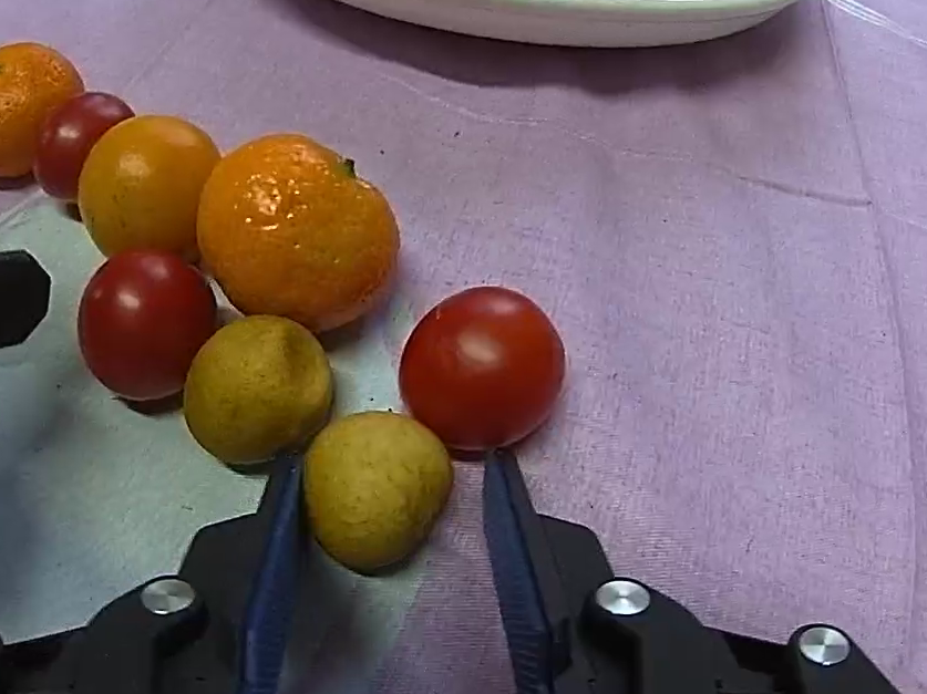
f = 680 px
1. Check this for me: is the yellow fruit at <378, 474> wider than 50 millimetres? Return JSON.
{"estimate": false}
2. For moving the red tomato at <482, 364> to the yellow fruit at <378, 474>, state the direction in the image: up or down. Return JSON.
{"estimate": "down"}
